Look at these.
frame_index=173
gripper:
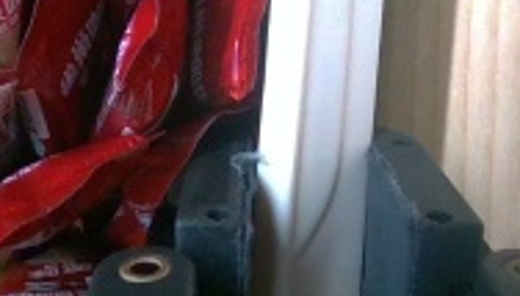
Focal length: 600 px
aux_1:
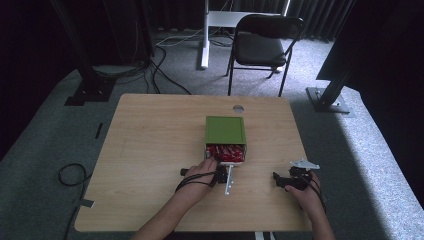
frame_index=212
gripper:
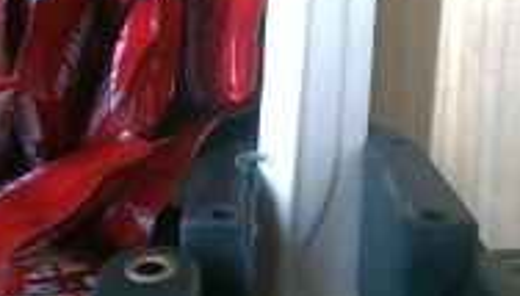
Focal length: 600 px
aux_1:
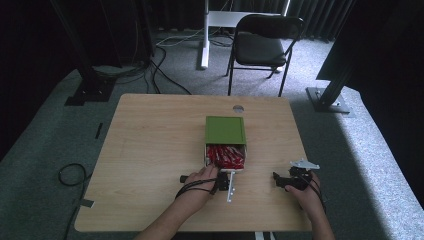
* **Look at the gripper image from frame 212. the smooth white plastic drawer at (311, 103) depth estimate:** 90 millimeters
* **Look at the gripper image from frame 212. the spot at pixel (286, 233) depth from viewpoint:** 89 millimeters
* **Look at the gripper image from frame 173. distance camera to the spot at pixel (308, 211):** 88 millimeters
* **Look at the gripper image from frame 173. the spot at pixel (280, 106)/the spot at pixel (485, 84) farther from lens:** the spot at pixel (485, 84)
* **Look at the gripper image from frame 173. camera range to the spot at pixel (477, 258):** 73 millimeters
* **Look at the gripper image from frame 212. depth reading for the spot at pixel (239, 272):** 78 millimeters
